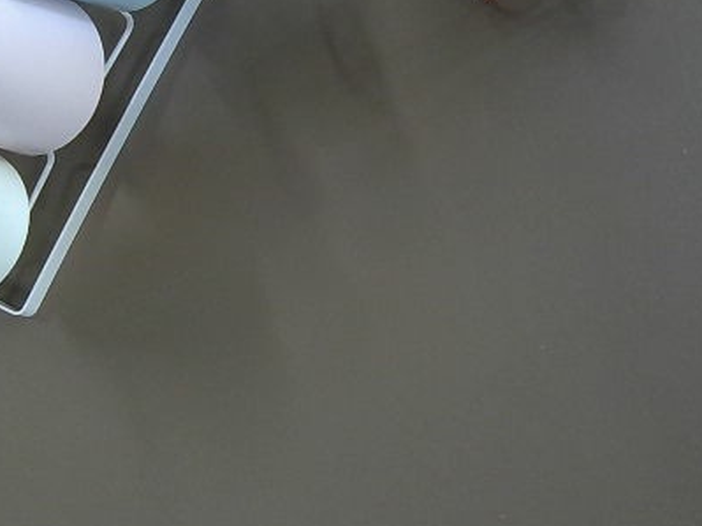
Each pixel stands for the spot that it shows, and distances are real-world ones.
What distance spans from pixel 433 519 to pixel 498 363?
0.270ft

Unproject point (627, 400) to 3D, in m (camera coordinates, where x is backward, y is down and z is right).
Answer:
(-0.406, 0.066, 0.133)

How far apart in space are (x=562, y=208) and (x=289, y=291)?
14.7 cm

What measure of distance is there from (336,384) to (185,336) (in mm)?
84

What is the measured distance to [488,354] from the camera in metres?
0.42

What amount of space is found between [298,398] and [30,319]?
0.502 feet

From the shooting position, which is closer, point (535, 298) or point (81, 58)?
point (81, 58)

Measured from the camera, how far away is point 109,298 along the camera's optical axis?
0.44 meters

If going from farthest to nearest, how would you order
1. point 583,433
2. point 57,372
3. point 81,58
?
point 57,372, point 583,433, point 81,58

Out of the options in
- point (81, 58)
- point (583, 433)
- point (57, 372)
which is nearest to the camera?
point (81, 58)

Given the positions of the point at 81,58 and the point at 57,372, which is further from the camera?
the point at 57,372

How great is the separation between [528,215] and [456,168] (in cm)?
4.4

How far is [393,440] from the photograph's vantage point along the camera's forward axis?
0.41 meters

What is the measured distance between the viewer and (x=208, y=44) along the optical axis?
45.4 centimetres

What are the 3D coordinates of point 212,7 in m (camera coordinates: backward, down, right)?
(-0.458, -0.146, -0.079)

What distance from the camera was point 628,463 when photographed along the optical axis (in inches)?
15.83

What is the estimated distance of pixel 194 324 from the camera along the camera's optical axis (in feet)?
1.42

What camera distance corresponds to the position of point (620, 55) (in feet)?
1.42

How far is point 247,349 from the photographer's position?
1.401 feet

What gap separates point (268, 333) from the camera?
42.7cm

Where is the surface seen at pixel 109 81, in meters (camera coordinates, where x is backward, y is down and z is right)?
(-0.454, -0.103, -0.136)

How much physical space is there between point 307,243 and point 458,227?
0.260 ft

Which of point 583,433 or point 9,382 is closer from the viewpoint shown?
point 583,433
